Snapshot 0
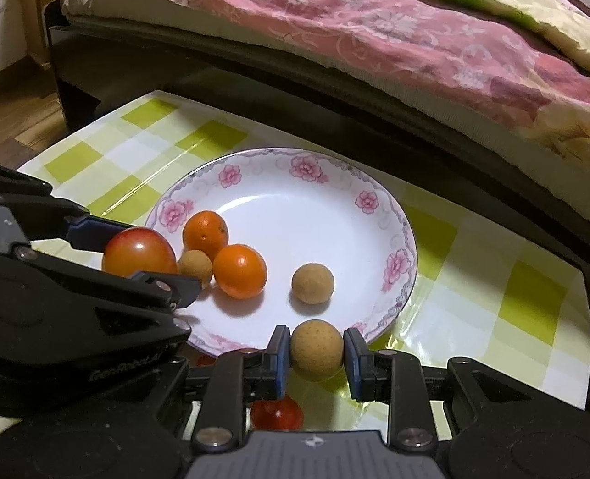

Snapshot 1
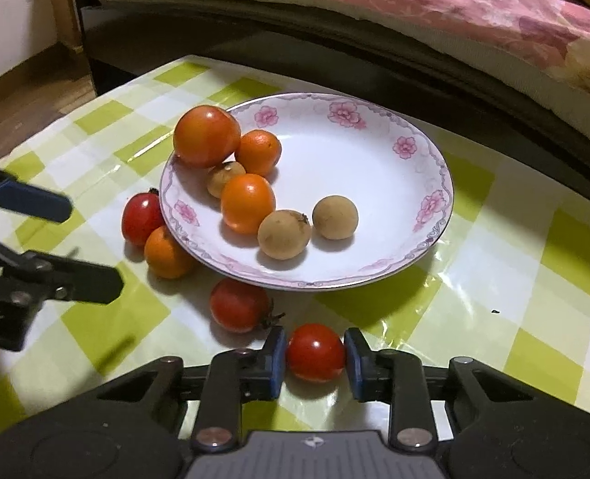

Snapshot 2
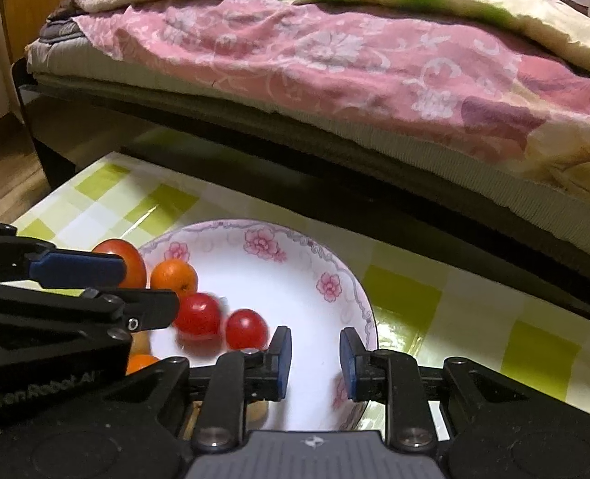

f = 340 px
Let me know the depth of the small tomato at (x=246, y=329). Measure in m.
0.178 metres
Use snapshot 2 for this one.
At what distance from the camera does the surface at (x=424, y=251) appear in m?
0.232 metres
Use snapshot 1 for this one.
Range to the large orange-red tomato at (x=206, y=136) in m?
0.199 metres
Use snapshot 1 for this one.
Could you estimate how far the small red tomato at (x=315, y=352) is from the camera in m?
0.130 metres
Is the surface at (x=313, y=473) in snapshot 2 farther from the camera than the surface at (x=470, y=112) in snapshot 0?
no
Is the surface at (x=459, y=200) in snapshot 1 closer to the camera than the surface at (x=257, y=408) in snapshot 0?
no
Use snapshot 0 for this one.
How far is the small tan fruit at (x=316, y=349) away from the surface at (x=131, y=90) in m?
0.540 metres
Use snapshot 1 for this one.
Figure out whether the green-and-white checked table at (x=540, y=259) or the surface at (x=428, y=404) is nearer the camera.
the surface at (x=428, y=404)
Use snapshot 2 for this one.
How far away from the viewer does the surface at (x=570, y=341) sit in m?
0.171 metres
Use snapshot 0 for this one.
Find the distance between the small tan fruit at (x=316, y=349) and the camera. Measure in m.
0.131 metres
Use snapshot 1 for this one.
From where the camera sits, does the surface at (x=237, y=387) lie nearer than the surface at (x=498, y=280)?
yes
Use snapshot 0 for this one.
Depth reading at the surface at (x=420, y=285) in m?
0.240 metres
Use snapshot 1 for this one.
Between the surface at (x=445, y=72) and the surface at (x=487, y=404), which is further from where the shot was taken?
the surface at (x=445, y=72)
